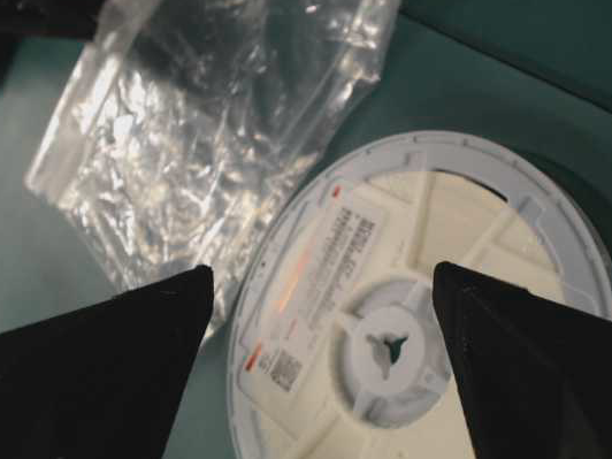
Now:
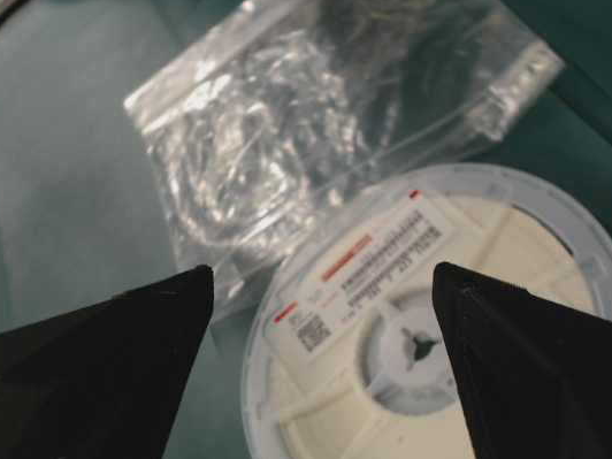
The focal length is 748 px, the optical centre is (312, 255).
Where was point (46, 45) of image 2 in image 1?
out of view
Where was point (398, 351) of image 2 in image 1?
[370, 361]
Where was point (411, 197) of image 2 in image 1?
[334, 195]
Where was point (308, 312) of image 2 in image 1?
[275, 350]
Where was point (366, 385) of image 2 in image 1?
[351, 408]
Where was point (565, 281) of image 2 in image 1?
[508, 231]
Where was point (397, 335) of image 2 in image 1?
[364, 344]
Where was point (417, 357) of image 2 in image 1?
[392, 361]
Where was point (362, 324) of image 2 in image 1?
[329, 345]
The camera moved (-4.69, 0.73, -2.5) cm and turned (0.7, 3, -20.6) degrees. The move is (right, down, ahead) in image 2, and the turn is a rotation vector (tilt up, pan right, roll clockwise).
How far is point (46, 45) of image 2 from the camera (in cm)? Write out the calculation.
Match in image 1: out of view, so can't triangulate
Estimated depth ≈ 63.4 cm
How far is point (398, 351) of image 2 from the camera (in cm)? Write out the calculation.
Match in image 1: (370, 361)
Lens distortion: small
Corrected for the turn = (370, 361) rotated by (-0.7, -3, 20.6) degrees = (289, 377)
Disparity in x = 289 - 398 = -109 px
Pixels from centre = 289 - 312 = -23 px
Depth = (focal length · move right - pixels from centre · move ahead) / disparity = (748 · (-4.69) - (-23) · (-2.5)) / (-109) = (-3508.12 - 57.5) / (-109) = -3565.62 / (-109) = 32.7 cm
